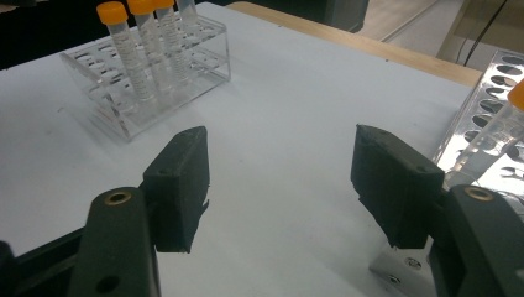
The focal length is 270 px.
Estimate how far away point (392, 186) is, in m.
0.079
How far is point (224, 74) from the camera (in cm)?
35.8
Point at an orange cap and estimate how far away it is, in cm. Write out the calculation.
Position in the image: (119, 17)
Edges: (98, 12), (126, 12)
Span in the image = 126 - 98 = 28 px
Physical span ~ 2.1 cm
Distance = focal length * physical span / span in the image = 270 * 2.1 / 28 = 20.2 cm
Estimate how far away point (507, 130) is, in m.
0.138
